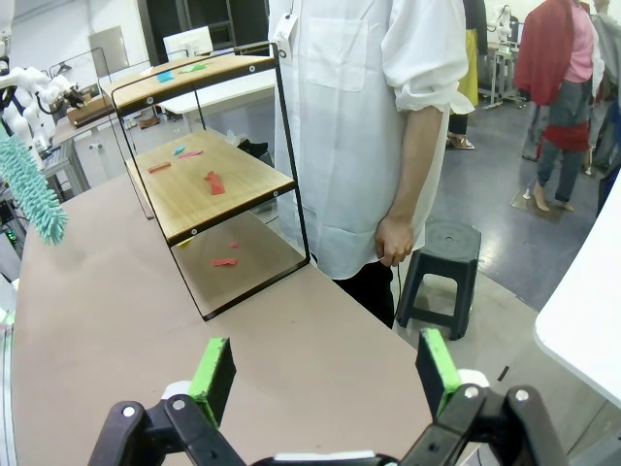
Q1. Which of these is closer to the viewer: the surface at (x=408, y=357) or the dark stool located at (x=441, y=267)? Reply in plain English.
A1. Of the surface at (x=408, y=357) and the dark stool located at (x=441, y=267), nearest the camera position is the surface at (x=408, y=357).

Q2. What's the depth of the surface at (x=533, y=296) in this frame? Reply in plain English.
A2. The estimated depth of the surface at (x=533, y=296) from the camera is 1.50 m.

Q3. For this image, determine the depth of the surface at (x=146, y=135). Reply in plain English.
A3. The distance between the lens and the surface at (x=146, y=135) is 4.63 m.

Q4. Relative to the camera, is the surface at (x=163, y=151) nearer than the surface at (x=428, y=284)? Yes or no?
A4. yes

Q5. What distance separates the surface at (x=240, y=235) from the camera? Reply in plain English.
A5. The estimated depth of the surface at (x=240, y=235) from the camera is 0.70 m.

Q6. What is the depth value of the surface at (x=542, y=362)? Reply in plain English.
A6. Relative to the camera, the surface at (x=542, y=362) sits at a depth of 1.20 m.

Q7. how far between the surface at (x=240, y=235) and the dark stool located at (x=441, y=267)
Reply in plain English.
A7. The Euclidean distance from the surface at (x=240, y=235) to the dark stool located at (x=441, y=267) measures 0.89 m.

